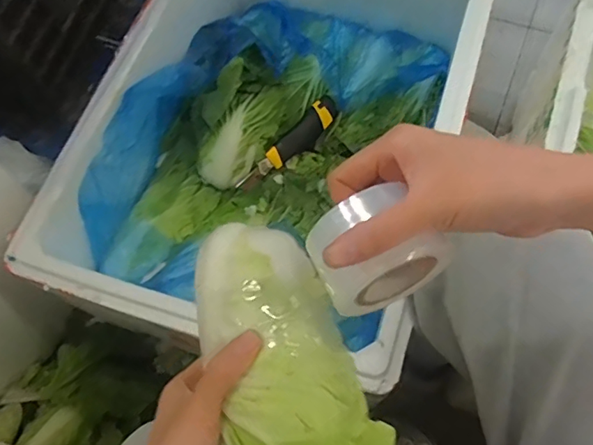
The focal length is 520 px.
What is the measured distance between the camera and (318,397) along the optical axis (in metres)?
0.268

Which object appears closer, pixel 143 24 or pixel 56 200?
pixel 56 200

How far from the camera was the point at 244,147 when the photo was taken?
0.726 metres

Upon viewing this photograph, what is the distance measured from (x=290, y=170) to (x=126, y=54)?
0.272 metres

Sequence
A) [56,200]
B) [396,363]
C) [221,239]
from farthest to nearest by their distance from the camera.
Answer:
[56,200] → [396,363] → [221,239]

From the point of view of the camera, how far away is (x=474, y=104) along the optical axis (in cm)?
95.7

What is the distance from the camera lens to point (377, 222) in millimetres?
232

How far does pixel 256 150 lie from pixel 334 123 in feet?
0.427

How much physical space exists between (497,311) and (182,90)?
527mm

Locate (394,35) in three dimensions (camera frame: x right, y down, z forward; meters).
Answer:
(0.153, -0.292, 0.805)

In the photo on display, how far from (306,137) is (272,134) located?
0.055 metres

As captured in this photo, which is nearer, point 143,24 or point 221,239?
point 221,239

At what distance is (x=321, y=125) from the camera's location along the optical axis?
2.555 feet

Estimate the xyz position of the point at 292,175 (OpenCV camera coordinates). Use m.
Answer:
(-0.006, -0.069, 0.759)

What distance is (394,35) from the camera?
0.805 metres

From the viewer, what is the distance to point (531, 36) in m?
0.987

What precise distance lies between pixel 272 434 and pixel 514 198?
163mm

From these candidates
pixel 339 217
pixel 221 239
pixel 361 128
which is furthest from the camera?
pixel 361 128

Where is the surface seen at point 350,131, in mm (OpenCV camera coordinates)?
(79, -135, 764)

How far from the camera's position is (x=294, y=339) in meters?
0.284

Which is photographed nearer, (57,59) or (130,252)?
(130,252)

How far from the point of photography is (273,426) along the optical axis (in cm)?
26.1

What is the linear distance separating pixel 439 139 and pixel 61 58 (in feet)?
2.470
